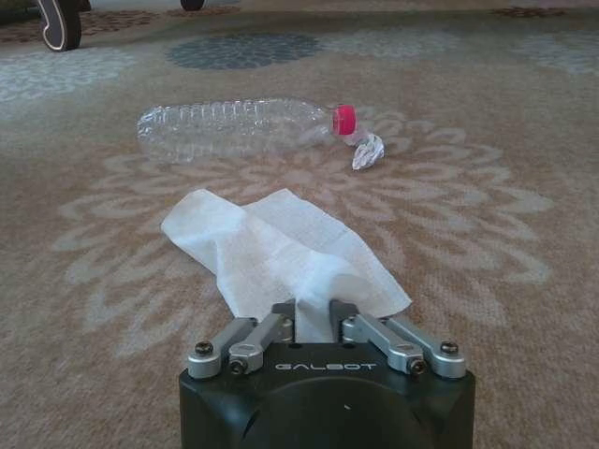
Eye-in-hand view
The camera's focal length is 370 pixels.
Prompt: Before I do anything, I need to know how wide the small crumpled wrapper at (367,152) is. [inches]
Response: about 1.0 inches

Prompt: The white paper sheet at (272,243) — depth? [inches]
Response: about 10.7 inches

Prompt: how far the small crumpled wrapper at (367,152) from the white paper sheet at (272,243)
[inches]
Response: about 6.7 inches

